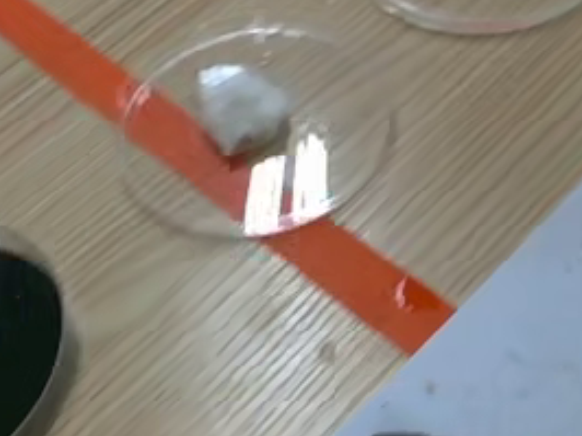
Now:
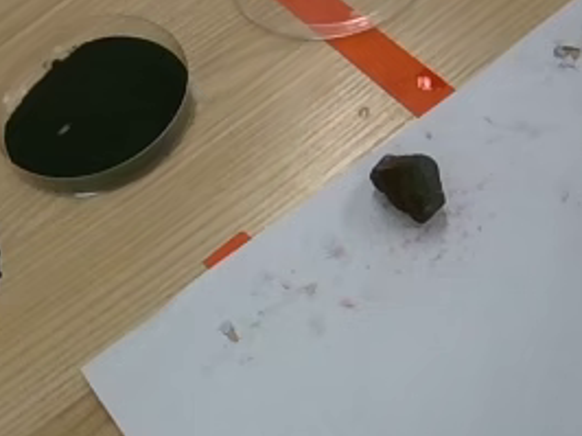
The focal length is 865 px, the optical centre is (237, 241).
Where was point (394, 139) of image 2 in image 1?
[379, 394]
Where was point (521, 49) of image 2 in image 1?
[540, 240]
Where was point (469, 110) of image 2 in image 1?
[483, 343]
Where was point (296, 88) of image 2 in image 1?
[225, 318]
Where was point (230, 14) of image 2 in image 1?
[121, 205]
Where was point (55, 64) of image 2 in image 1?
out of view
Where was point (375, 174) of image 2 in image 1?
out of view
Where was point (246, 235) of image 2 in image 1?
out of view
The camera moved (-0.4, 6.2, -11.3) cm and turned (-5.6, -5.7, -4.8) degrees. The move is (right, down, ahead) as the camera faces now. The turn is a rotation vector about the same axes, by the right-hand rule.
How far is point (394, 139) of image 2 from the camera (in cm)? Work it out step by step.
Match in image 1: (379, 394)
Lens distortion: small
Without the rotation = (379, 394) rotated by (5.6, 5.7, 4.8) degrees = (457, 325)
Disparity in y = 325 - 139 = 186 px
Pixels from centre = 325 - 241 = 84 px
Depth = (focal length * move down - pixels from centre * move ahead) / disparity = (865 * 6.2 - 84 * (-11.3)) / 186 = (5363 - (-949.2)) / 186 = 6312.2 / 186 = 33.9 cm
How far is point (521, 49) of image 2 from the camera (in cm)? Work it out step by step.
Match in image 1: (540, 240)
Lens distortion: small
Without the rotation = (540, 240) rotated by (5.6, 5.7, 4.8) degrees = (644, 184)
Disparity in y = 184 - 49 = 135 px
Pixels from centre = 184 - 241 = -57 px
Depth = (focal length * move down - pixels from centre * move ahead) / disparity = (865 * 6.2 - (-57) * (-11.3)) / 135 = (5363 - 644.1) / 135 = 4718.9 / 135 = 35.0 cm
